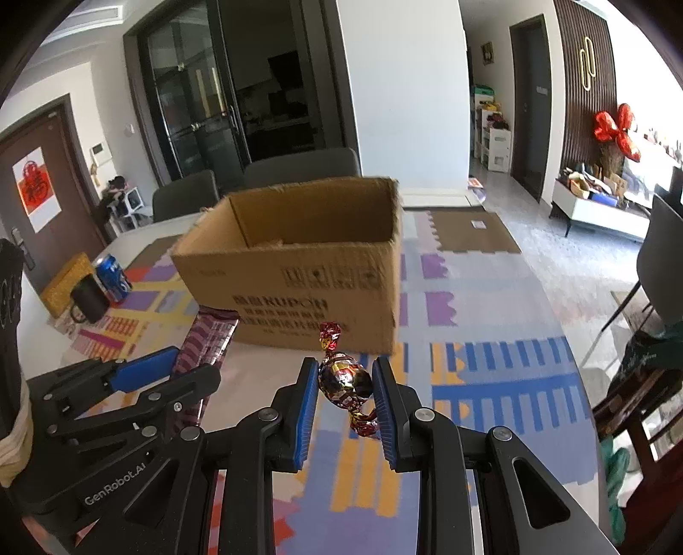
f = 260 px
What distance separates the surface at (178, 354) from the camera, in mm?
148 millimetres
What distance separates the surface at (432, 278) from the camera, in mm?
369 millimetres
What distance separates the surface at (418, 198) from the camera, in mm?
587 millimetres
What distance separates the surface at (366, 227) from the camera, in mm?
331 millimetres
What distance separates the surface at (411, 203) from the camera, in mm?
568 millimetres
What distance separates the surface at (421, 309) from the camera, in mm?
329 millimetres
